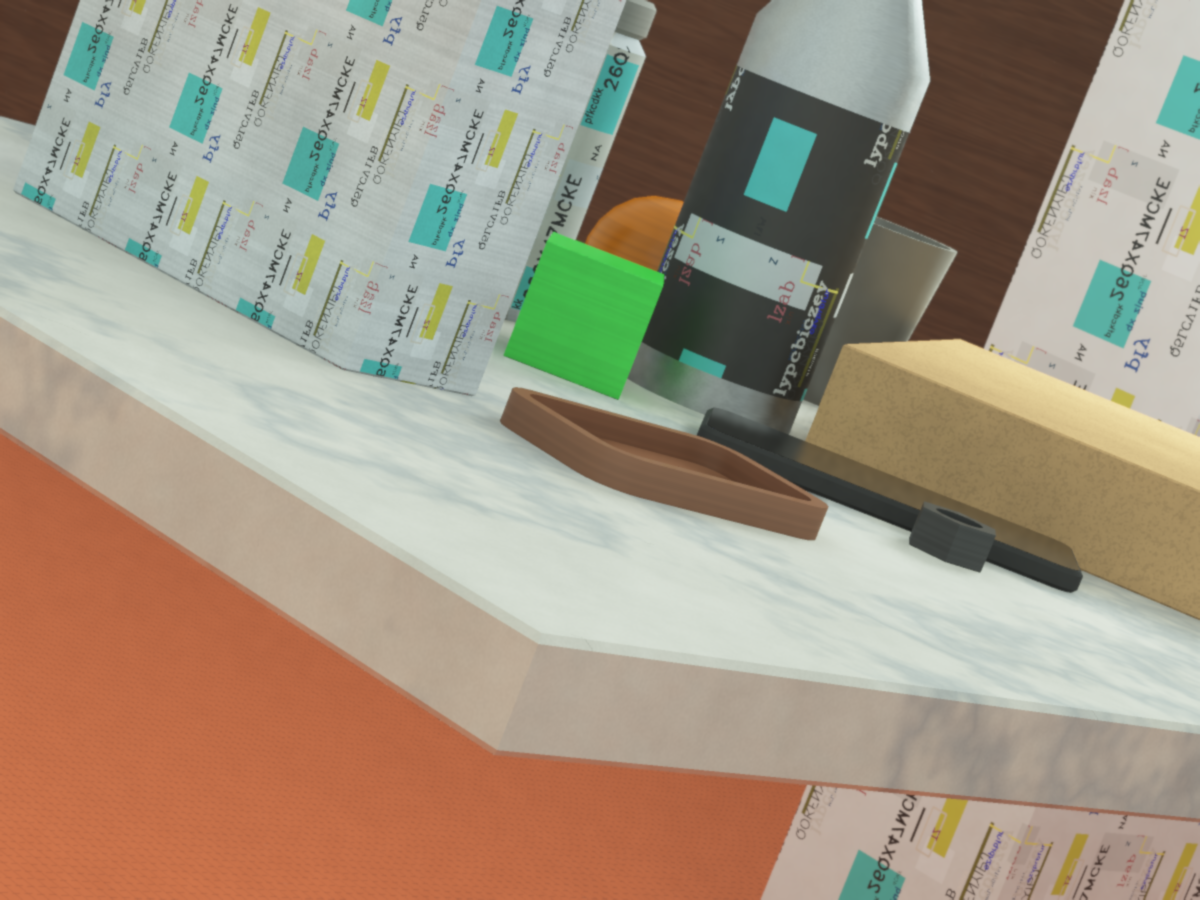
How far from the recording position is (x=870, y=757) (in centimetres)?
81.8

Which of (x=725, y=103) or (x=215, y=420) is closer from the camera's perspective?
(x=215, y=420)

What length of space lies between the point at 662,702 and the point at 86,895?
176.1 cm

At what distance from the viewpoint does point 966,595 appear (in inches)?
39.52

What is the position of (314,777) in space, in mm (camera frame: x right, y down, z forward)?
(-266, 305, 2980)

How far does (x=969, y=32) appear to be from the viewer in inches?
158.83

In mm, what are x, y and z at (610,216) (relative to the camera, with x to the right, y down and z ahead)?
(4, -96, 1312)

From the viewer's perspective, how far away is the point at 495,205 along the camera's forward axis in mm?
991

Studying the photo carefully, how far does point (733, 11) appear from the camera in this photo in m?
4.11

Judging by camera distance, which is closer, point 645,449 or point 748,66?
point 645,449

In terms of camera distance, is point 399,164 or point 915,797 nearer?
point 399,164

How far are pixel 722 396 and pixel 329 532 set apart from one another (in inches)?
17.53

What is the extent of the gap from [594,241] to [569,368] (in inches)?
7.09

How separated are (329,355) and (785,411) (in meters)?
0.28

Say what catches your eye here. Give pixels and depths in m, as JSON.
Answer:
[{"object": "tray", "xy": [659, 479], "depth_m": 0.950}, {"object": "block", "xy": [584, 315], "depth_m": 1.136}]

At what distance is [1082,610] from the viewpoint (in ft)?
3.50

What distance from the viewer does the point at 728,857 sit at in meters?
3.26

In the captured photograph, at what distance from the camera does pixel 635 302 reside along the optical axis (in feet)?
3.72
